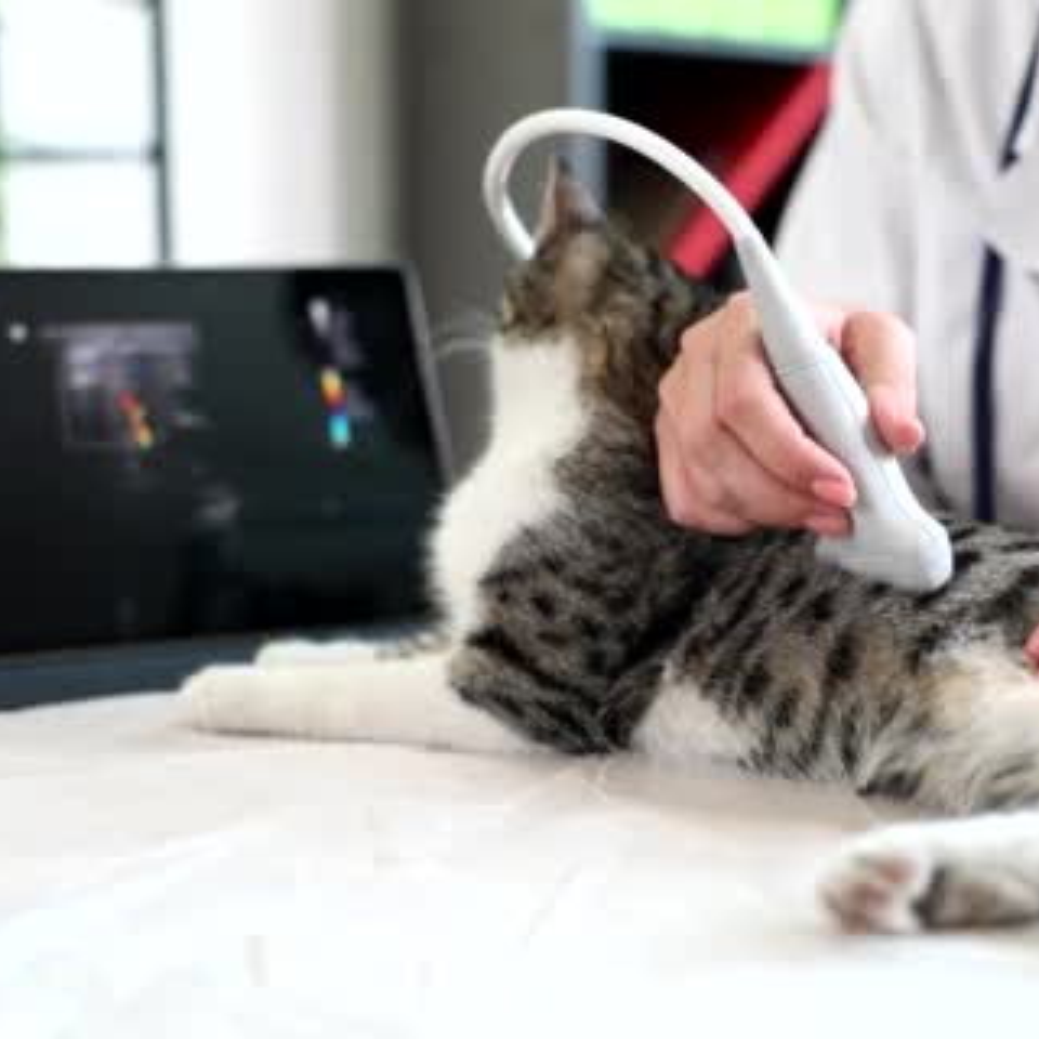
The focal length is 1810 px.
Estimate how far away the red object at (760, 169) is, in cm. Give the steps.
Endpoints: (830, 68), (683, 267)
True size: about 32.9 cm
Size in pixels = sqrt((830 - 683)^2 + (267 - 68)^2) = 247 px
Depth = focal length * true size / size in pixels = 1810 * 32.9 / 247 = 241.1 cm
